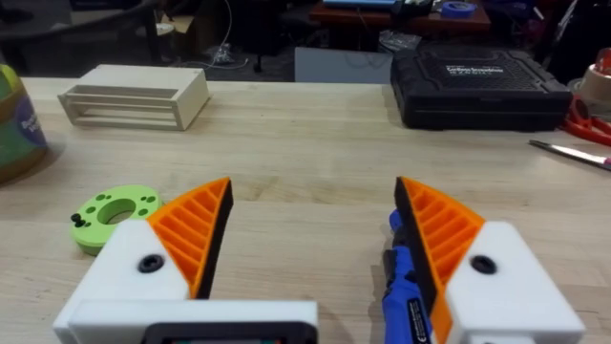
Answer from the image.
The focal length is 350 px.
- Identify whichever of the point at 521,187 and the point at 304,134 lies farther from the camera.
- the point at 304,134
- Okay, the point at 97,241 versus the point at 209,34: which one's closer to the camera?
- the point at 97,241
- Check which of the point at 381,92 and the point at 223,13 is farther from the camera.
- the point at 223,13
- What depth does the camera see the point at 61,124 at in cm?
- roughly 54.4 cm
